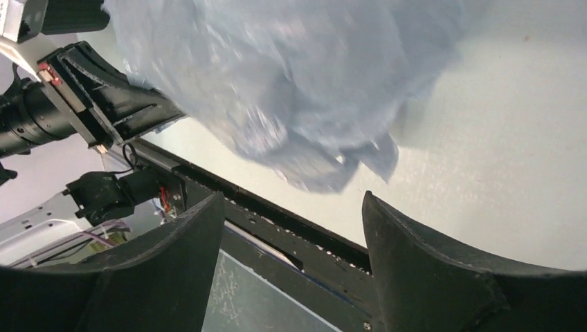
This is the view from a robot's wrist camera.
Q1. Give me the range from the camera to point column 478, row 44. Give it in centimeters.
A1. 20.8 centimeters

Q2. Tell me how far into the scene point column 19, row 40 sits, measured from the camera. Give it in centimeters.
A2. 25.4 centimeters

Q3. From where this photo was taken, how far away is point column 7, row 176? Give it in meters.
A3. 0.319 meters

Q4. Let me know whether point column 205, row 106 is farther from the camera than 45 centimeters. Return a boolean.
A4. False

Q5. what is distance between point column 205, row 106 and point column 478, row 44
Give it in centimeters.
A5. 19.8 centimeters

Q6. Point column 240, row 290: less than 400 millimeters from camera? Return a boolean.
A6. False

